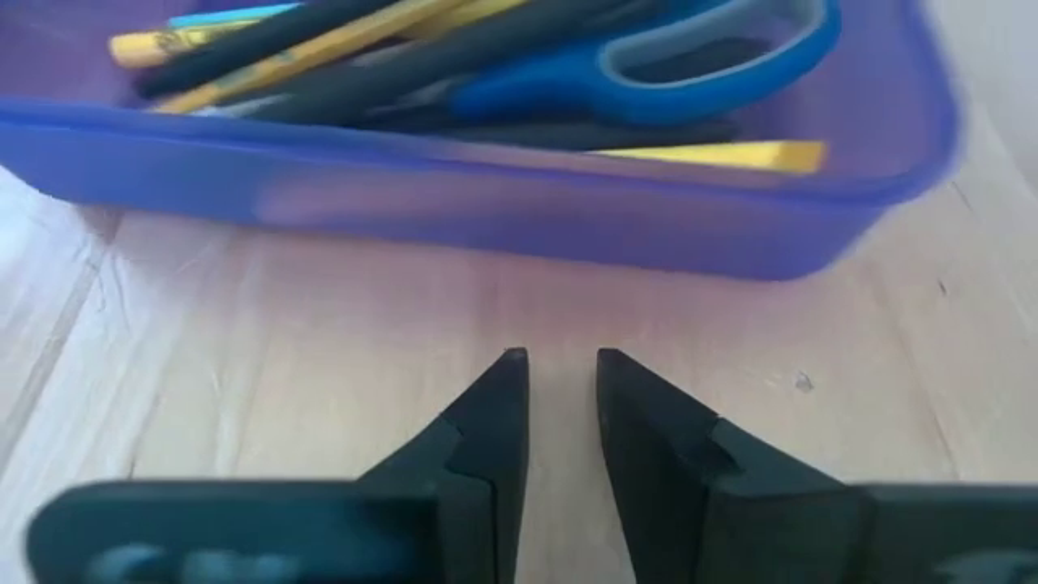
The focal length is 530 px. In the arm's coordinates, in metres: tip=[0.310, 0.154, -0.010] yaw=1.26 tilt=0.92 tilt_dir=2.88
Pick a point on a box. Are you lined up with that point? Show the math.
Box: at (62, 128)
Spot straight below the gripper: (569, 384)
Offset right in the image ≈ -0.092 m
Offset up in the image ≈ 0.035 m
Image right, in the arm's axes = (cos(yaw), sin(yaw)) = (cos(1.26), sin(1.26)) = (0.306, 0.952)
Image up, in the arm's axes = (-sin(yaw), cos(yaw)) = (-0.952, 0.306)
Move = offset right × image right + offset up × image up = -0.092 × (0.306, 0.952) + 0.035 × (-0.952, 0.306) = (-0.061, -0.077) m
Target = tip + move = (0.310, 0.154) + (-0.061, -0.077) = (0.249, 0.077) m
Distance to move = √((-0.061)² + (-0.077)²) = 0.098 m
Lined up (within 0.02 m)? 0.098 ≥ 0.02, so no
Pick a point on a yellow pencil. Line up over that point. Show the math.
Yellow pencil: at (304, 51)
Spot straight below the gripper: (569, 384)
Offset right in the image ≈ -0.060 m
Offset up in the image ≈ 0.076 m
Image right, in the arm's axes = (cos(yaw), sin(yaw)) = (cos(1.26), sin(1.26)) = (0.306, 0.952)
Image up, in the arm's axes = (-sin(yaw), cos(yaw)) = (-0.952, 0.306)
Move = offset right × image right + offset up × image up = -0.060 × (0.306, 0.952) + 0.076 × (-0.952, 0.306) = (-0.091, -0.034) m
Target = tip + move = (0.310, 0.154) + (-0.091, -0.034) = (0.219, 0.120) m
Distance to move = √((-0.091)² + (-0.034)²) = 0.097 m
Lined up before moving (within 0.02 m)? 0.097 ≥ 0.02, so no
